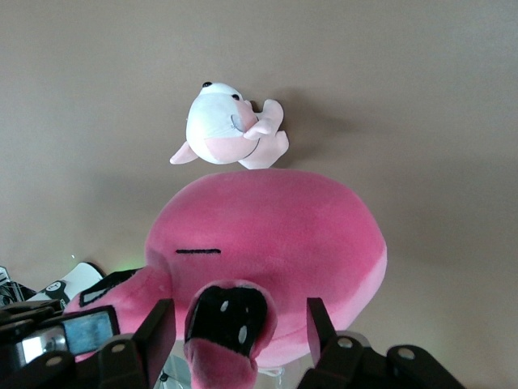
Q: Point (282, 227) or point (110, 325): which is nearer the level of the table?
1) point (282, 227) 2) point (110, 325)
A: 1
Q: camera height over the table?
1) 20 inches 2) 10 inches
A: 1
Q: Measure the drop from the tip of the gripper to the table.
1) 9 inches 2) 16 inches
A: 2
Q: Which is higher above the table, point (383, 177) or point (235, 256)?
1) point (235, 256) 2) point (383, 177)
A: 1
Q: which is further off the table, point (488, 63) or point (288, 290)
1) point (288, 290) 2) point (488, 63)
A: 1
